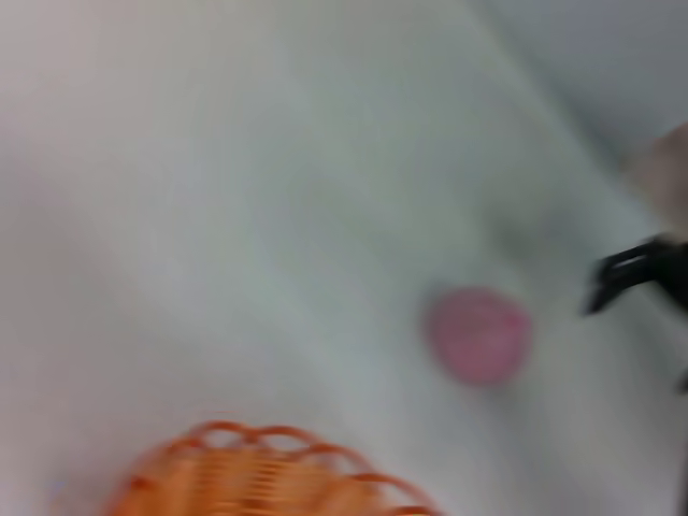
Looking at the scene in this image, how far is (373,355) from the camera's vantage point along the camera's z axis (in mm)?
388

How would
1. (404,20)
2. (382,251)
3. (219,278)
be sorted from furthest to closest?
(404,20) > (382,251) > (219,278)

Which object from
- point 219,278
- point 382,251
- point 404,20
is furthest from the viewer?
point 404,20

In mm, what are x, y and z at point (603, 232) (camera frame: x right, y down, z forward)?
(260, -28, 644)

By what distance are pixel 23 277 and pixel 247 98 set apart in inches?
7.91

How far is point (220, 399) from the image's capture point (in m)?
0.317

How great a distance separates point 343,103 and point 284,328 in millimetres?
211

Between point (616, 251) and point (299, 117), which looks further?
point (616, 251)

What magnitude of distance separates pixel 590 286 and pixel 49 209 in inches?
17.59

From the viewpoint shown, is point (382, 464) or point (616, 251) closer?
point (382, 464)

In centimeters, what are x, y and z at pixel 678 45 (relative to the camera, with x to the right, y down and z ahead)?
(34.7, -21.9, 67.1)

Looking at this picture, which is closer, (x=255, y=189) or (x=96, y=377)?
(x=96, y=377)

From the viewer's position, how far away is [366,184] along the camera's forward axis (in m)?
0.464

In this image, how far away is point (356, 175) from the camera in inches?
18.22

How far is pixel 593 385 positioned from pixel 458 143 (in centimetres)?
22.7

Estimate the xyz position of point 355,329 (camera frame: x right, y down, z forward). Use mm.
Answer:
(11, 41, 389)

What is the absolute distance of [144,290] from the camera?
32.1 centimetres

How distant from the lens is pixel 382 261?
433 mm

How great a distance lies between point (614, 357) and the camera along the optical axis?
0.541 m

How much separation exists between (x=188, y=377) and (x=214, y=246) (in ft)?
0.258

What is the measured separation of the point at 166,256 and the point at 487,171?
33.3 cm

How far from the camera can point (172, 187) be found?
1.187ft

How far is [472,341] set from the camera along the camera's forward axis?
1.312 feet
